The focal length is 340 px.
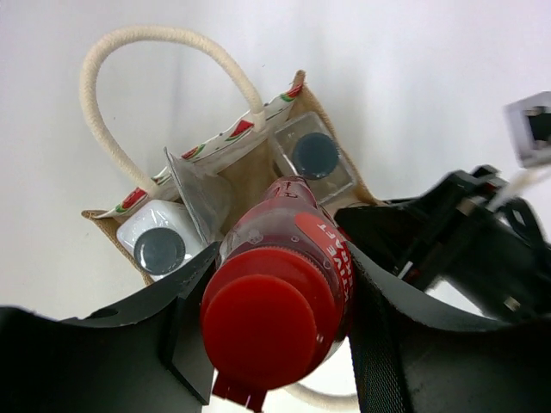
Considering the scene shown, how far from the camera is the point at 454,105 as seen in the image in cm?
43.6

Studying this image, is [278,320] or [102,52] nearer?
[278,320]

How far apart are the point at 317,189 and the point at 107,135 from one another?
0.16m

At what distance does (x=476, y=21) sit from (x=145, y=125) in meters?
0.45

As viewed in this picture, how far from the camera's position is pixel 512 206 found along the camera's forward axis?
207mm

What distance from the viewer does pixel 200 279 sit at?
3.98 inches

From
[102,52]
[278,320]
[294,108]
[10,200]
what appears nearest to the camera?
[278,320]

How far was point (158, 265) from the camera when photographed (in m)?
0.24

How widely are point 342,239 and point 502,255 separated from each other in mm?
150

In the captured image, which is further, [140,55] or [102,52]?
[140,55]

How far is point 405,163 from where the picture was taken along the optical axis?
1.416ft

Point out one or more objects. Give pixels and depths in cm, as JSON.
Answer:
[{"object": "flat tube", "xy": [196, 196], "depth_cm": 25.5}, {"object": "red bottle", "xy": [297, 249], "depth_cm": 9.3}, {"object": "white loop handle", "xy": [126, 36], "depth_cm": 20.5}]

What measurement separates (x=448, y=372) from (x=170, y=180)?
26.7 cm

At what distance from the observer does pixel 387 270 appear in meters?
0.26

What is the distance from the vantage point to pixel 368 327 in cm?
9.7

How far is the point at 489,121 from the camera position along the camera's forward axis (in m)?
0.44

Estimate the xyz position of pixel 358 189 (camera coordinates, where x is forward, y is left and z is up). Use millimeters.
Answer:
(278, -65, 14)

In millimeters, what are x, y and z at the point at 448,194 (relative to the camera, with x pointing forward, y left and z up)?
(211, -106, 8)
